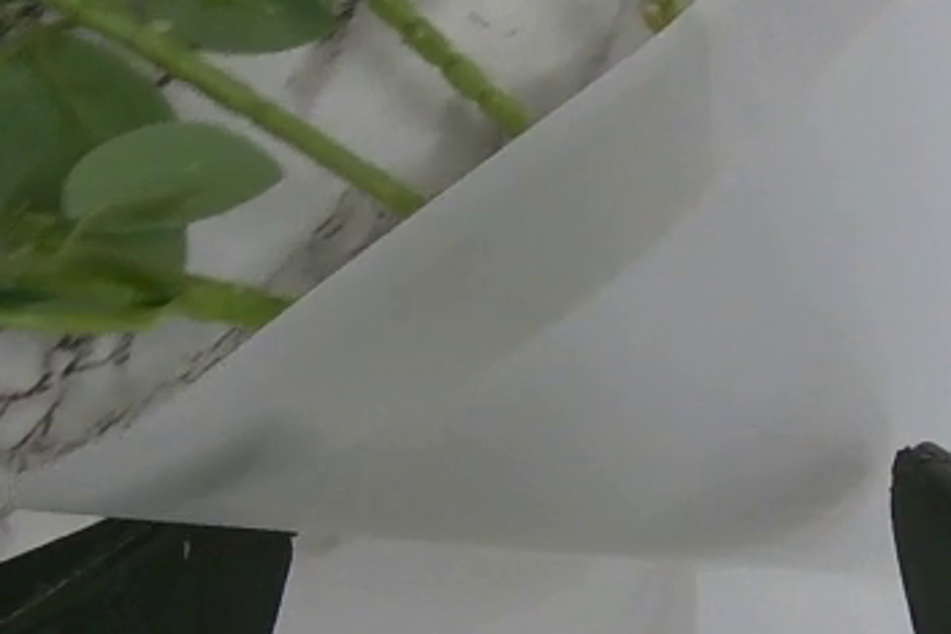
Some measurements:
Give me a length estimate for the leaf at (174, 172). Answer in cm. No need to be exact. -> 3 centimetres
depth from camera for the leaf at (174, 172)
Answer in cm. No need to be exact. -> 15 centimetres
